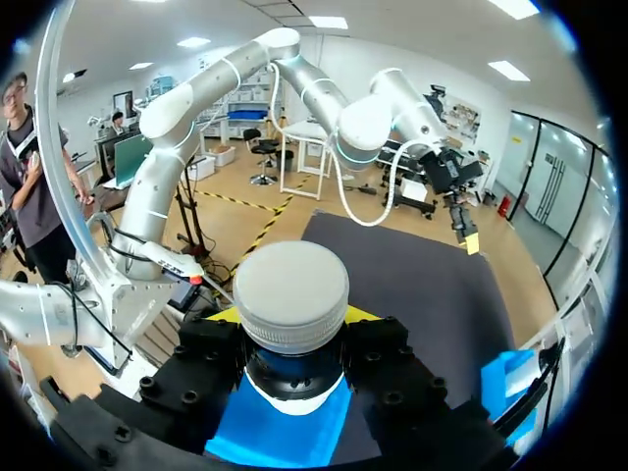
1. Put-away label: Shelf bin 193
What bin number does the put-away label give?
193
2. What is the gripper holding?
A container with a white ribbed lid
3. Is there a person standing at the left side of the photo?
Yes, there is.
4. Judge whether the bottle near 291,292 lies more than 20 centimeters away from the camera.
no
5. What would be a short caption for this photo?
Robot arms at work in a bright lab
